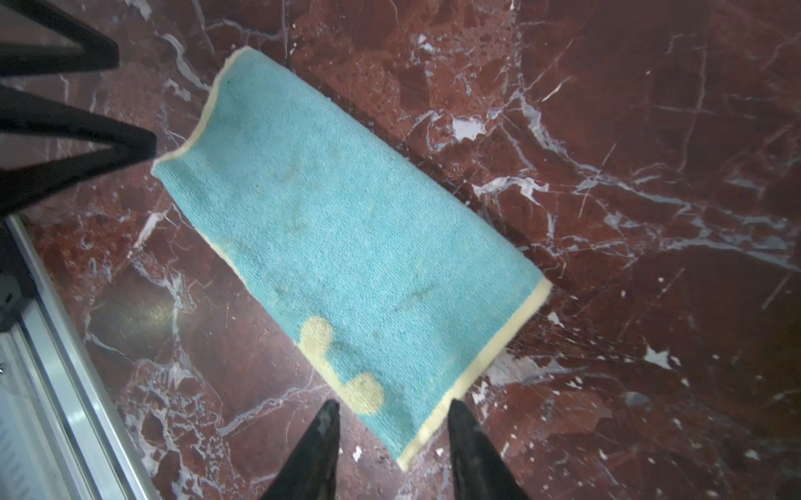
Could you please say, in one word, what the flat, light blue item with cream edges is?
Towel

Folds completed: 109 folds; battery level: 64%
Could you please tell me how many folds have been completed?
109 folds have been completed.

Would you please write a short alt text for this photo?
A light blue cloth with cream edging lies on a reddish-brown marbled surface near dark gripper fingers.

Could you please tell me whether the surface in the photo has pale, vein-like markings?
Yes, it does.

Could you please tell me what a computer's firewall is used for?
Blocking unwanted network traffic.

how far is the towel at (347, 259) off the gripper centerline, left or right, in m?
0.024 to the left

